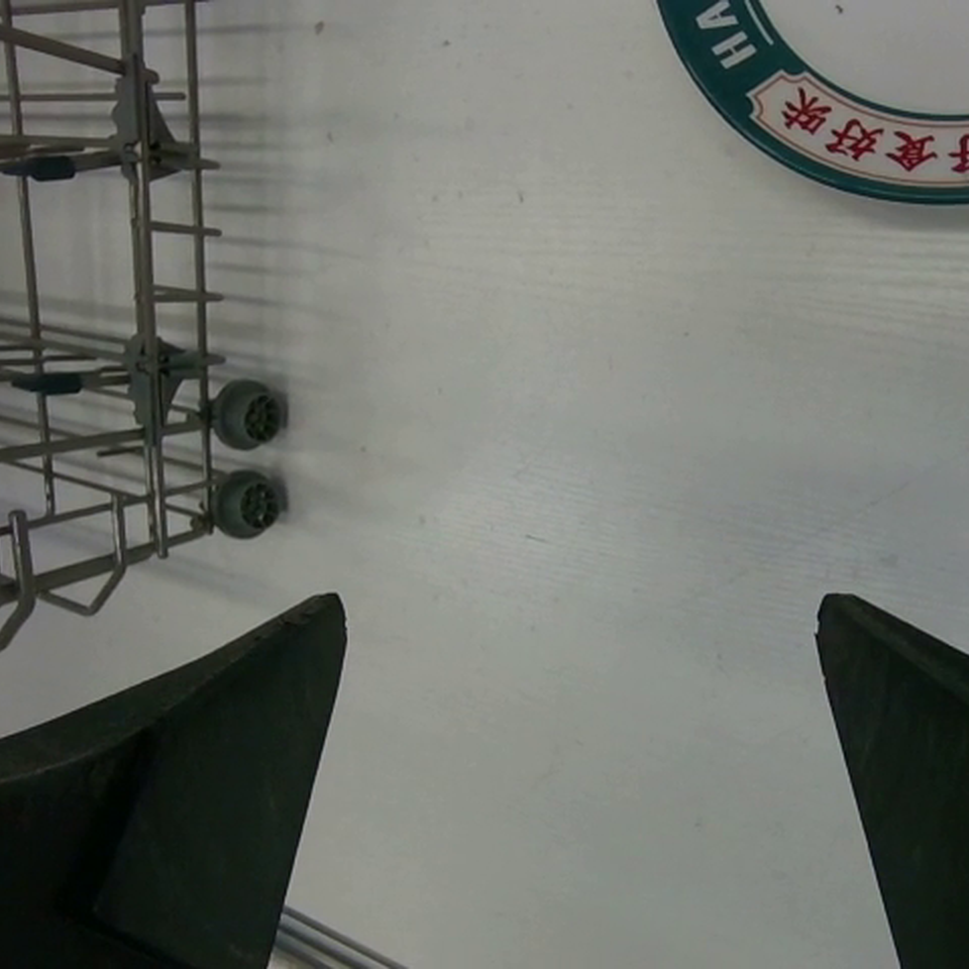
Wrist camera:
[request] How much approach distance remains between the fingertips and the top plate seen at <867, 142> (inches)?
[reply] around 6.2 in
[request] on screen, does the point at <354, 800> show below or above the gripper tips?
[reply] below
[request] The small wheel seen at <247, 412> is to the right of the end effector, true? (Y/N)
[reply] N
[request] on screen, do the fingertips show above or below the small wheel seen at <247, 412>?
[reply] below
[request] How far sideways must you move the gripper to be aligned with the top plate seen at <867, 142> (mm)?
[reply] 89 mm right
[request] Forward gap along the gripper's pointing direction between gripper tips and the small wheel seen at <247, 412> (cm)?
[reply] around 20.7 cm
